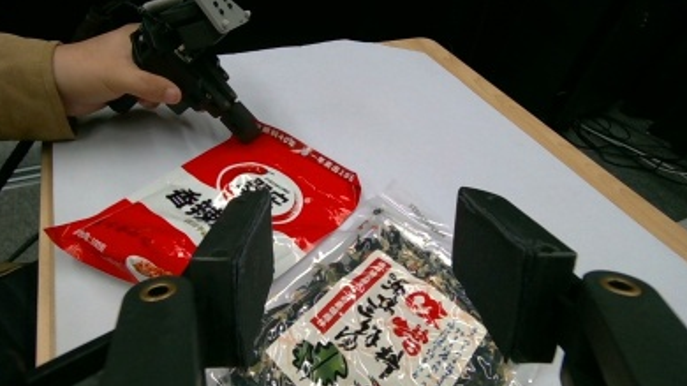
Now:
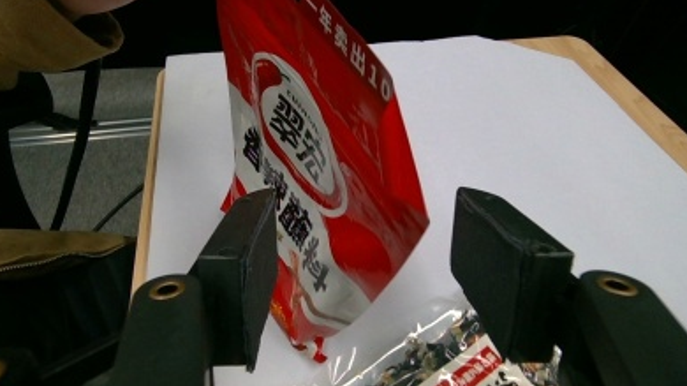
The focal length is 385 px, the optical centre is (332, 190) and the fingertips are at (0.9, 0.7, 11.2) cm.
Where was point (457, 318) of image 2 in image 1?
[351, 242]
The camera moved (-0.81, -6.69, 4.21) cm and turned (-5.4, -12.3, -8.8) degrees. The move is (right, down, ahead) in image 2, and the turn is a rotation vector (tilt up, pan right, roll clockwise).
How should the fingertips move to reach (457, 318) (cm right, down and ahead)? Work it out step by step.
In image 1: (351, 242)
Lens distortion: small
Without the rotation = (351, 242) rotated by (5.4, 12.3, 8.8) degrees = (430, 215)
Disparity in y = 215 − 318 = -103 px
Pixels from centre = 215 − 190 = 25 px
Depth = (focal length × move down − pixels from centre × move ahead) ÷ disparity = (385 × (-6.69) − 25 × 4.21) ÷ (-103) = (-2575.65 − 105.25) ÷ (-103) = -2680.9 ÷ (-103) = 26.0 cm
Right of the camera = (x − centre x) × depth ÷ focal length = (457 − 332) × 26.0 ÷ 385 = 8.4 cm
Down from the camera = (y − centre y) × depth ÷ focal length = (318 − 190) × 26.0 ÷ 385 = 8.6 cm
Offset = (right, down, depth) − fingertips = (8.4, 8.6, 26.0) − (0.9, 0.7, 11.2) = (7.5, 7.9, 14.8) cm
Between the fingers? no
